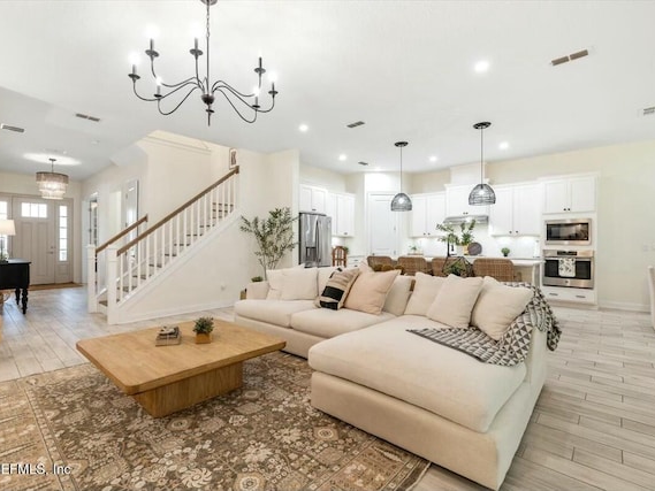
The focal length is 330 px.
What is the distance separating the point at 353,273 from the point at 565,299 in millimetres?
5009

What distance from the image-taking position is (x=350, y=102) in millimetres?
4367

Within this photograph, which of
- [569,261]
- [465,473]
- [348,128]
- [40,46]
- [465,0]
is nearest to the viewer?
[465,473]

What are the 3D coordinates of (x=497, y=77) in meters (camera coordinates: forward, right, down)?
(3.73, 1.87, -1.86)

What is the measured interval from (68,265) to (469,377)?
1093cm

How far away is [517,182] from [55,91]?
26.8 ft

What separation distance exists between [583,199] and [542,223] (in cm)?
73

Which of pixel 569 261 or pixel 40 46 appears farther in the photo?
pixel 569 261

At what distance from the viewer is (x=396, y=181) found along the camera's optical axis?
857cm

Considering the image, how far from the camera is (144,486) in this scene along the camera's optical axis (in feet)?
5.02

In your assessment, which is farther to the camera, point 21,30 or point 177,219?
point 177,219

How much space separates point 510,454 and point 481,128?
16.0 ft

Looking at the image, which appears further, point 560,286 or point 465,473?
point 560,286

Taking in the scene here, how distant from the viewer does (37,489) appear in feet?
4.92

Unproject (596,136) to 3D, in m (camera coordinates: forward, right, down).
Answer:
(5.80, 4.54, -1.85)

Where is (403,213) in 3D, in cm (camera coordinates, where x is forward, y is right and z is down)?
(850, 191, -82)

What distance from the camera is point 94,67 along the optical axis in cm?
338

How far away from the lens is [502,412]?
1769mm

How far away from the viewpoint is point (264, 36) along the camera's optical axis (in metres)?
2.91

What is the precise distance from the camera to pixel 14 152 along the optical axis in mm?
6422

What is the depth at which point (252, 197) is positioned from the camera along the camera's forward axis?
656 cm

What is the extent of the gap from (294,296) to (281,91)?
2502 mm

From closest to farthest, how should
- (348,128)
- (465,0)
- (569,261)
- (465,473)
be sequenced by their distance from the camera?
(465,473), (465,0), (348,128), (569,261)
